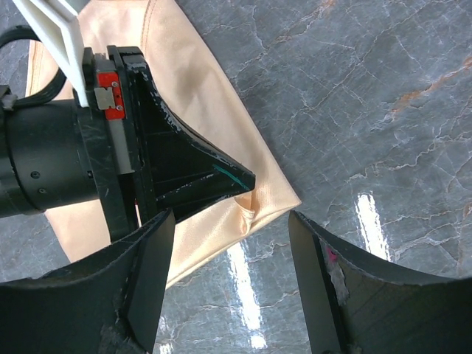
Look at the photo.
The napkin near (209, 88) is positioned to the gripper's left.
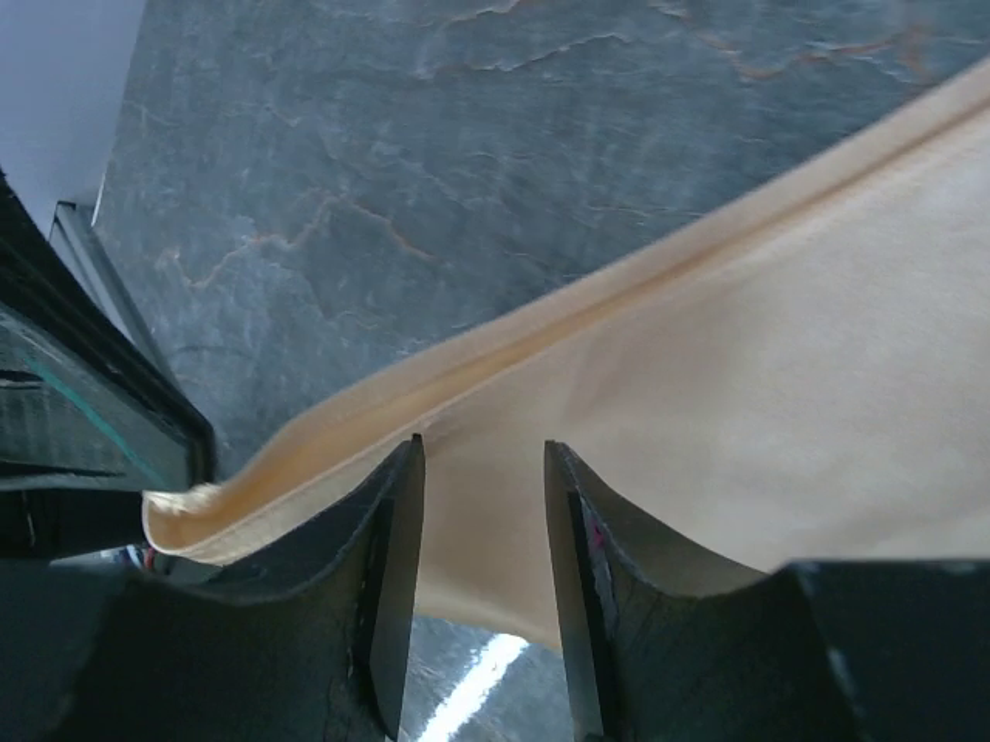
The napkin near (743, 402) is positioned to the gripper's right.
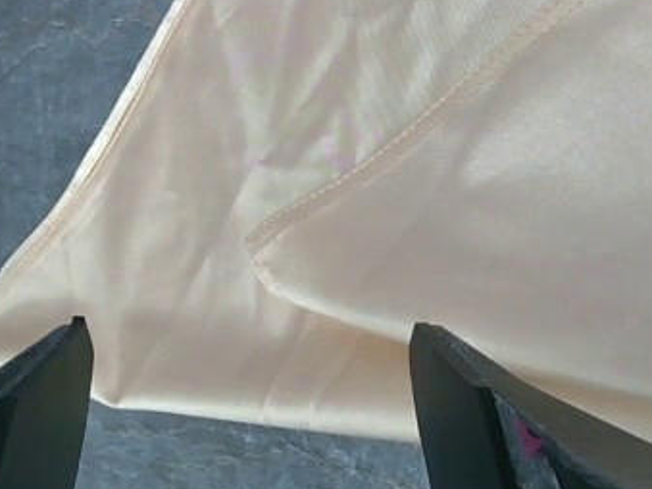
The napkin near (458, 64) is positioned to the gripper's right.
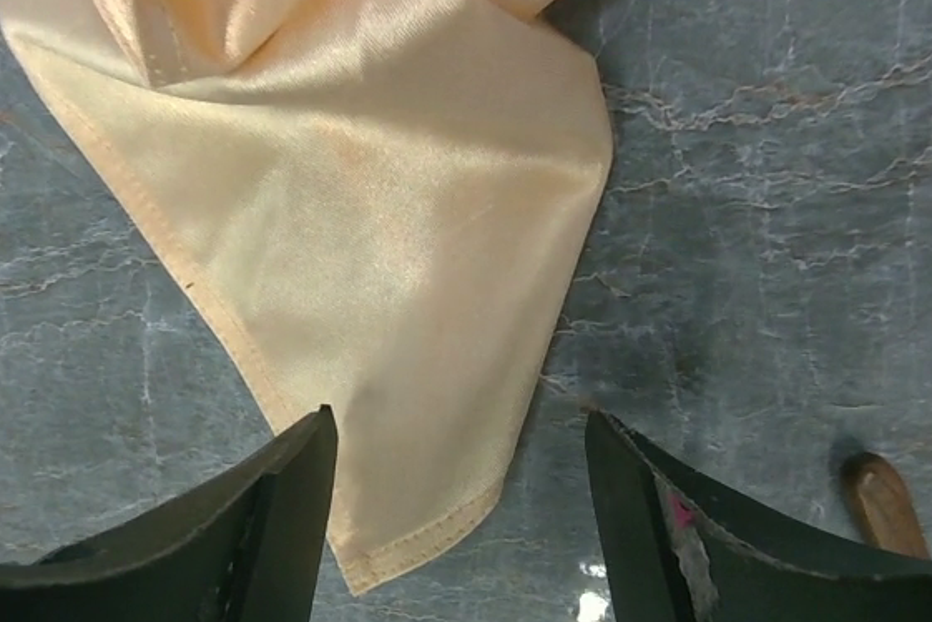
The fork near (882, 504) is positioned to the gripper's right.
